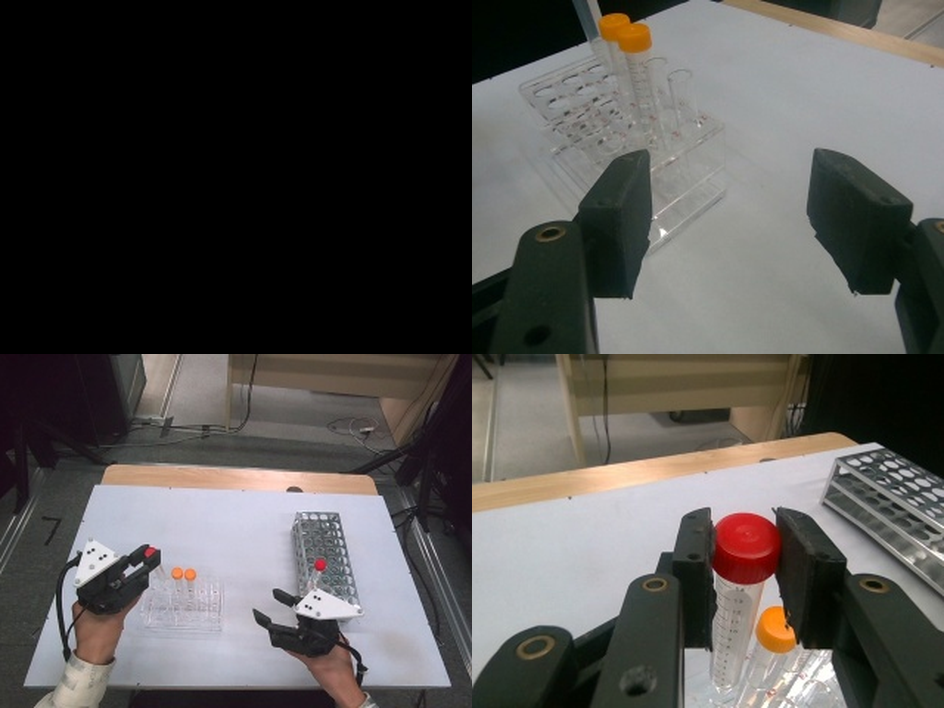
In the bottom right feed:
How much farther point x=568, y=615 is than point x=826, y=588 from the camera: 20.5 centimetres.
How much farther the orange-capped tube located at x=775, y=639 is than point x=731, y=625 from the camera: 3.0 centimetres.
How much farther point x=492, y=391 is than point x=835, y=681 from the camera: 238.1 centimetres.
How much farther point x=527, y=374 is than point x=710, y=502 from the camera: 257.2 centimetres.
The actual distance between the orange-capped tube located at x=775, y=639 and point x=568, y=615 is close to 20.6 centimetres.
